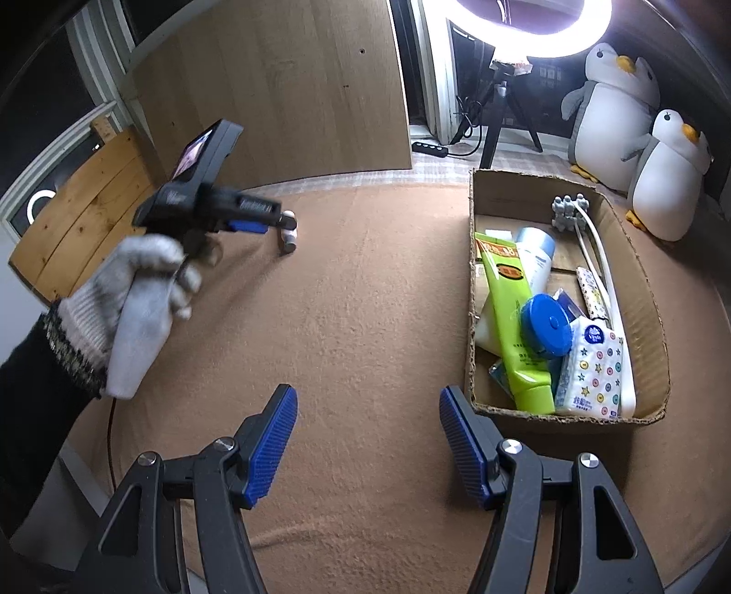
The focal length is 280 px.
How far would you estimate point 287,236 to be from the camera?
1.108ft

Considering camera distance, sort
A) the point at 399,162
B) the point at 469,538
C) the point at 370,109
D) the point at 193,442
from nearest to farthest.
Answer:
the point at 469,538 → the point at 193,442 → the point at 370,109 → the point at 399,162

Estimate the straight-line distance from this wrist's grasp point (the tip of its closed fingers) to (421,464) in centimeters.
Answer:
10.5

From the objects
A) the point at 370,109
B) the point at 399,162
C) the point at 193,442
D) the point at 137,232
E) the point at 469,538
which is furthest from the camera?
the point at 137,232

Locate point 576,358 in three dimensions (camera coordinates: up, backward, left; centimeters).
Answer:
(-3.0, -16.2, -15.3)

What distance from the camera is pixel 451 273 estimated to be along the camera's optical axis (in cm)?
27.9

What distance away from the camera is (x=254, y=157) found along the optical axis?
43.9cm

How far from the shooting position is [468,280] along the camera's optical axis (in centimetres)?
27.0

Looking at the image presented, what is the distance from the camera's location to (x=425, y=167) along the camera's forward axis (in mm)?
405

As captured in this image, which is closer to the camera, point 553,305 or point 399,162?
point 553,305

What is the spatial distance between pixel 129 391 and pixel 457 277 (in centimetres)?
33.4

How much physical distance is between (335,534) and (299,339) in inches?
7.22

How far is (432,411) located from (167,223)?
268 millimetres

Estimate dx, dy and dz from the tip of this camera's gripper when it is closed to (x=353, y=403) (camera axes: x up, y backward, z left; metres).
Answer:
(-0.035, -0.099, 0.012)

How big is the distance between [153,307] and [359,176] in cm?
36.5

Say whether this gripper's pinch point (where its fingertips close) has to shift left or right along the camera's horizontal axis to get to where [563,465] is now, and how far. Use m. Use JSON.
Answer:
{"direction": "right", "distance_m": 0.062}

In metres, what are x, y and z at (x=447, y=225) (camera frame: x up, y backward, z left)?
(0.110, -0.318, -0.098)

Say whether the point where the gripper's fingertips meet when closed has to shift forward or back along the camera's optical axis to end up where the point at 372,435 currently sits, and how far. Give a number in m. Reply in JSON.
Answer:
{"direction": "forward", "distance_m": 0.081}

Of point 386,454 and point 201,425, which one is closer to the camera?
point 386,454

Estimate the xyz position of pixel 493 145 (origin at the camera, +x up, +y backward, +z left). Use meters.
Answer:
(0.256, -0.334, -0.190)

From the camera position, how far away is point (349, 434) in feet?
0.70

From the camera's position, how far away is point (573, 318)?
0.642ft

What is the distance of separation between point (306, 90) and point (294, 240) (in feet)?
0.86

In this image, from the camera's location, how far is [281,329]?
284 mm

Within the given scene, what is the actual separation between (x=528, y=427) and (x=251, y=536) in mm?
238

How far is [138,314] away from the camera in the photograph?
178 millimetres

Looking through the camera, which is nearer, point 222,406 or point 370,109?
point 222,406
